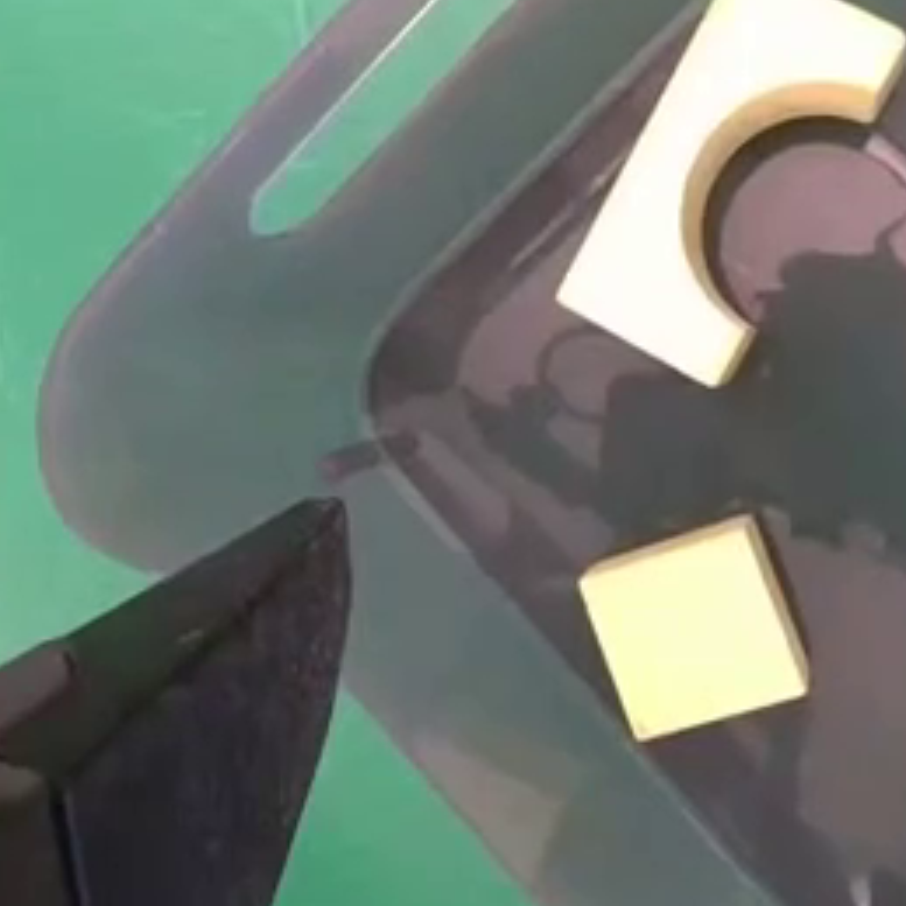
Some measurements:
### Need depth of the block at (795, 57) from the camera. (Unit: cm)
16.9 cm from the camera.

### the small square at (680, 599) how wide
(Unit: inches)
1.2 in, roughly.

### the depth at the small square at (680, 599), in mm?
I'd say 188 mm.

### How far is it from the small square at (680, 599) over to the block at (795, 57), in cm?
It's about 8.9 cm.

